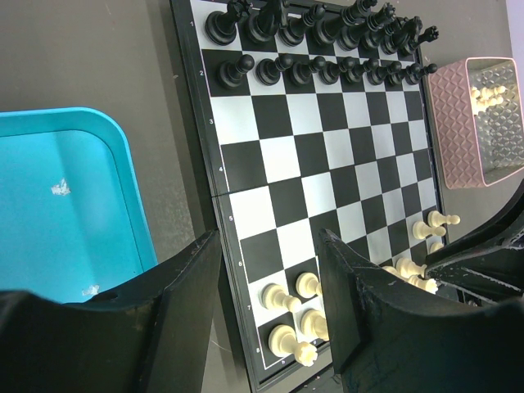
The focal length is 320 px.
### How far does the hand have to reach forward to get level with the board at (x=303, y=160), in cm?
Something like 12.4 centimeters.

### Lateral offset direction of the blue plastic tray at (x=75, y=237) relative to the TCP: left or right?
For the blue plastic tray at (x=75, y=237), it's left.

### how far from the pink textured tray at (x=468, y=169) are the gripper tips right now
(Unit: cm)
Around 39.2 centimeters, I'd say.

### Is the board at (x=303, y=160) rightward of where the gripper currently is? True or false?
true

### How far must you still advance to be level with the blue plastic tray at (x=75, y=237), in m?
I'd say 0.025 meters.

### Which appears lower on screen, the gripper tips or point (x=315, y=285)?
Point (x=315, y=285) is lower in the 2D image.

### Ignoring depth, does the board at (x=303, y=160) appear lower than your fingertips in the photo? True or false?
False.

